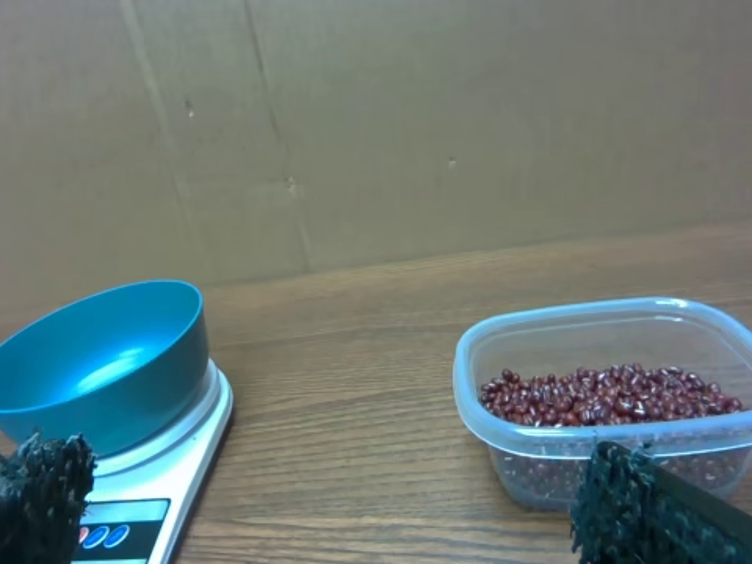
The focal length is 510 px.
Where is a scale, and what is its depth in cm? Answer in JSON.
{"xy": [151, 477], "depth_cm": 34.1}
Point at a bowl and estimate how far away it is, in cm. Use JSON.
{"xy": [88, 394], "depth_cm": 30.3}
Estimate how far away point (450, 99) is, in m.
0.545
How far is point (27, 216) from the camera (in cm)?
68.6
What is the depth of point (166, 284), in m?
0.430
